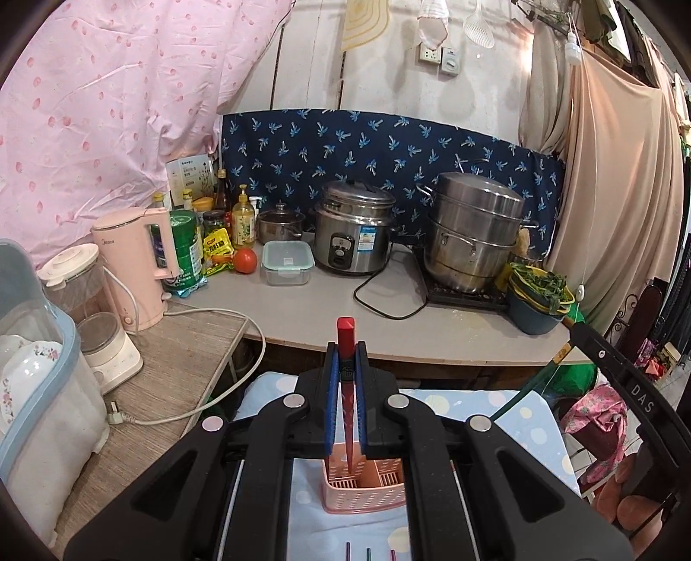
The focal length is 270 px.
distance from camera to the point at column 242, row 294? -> It's roughly 67.9 cm from the lens.
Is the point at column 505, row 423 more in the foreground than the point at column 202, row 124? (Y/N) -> Y.
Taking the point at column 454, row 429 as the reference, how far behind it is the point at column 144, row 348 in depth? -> Roughly 34.9 cm farther from the camera.
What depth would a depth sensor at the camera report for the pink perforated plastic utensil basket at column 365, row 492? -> 22.2 cm, roughly.
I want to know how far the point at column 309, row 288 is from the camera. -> That's 74.8 cm.
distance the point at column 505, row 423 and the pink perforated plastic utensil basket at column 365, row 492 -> The distance is about 37.5 cm.
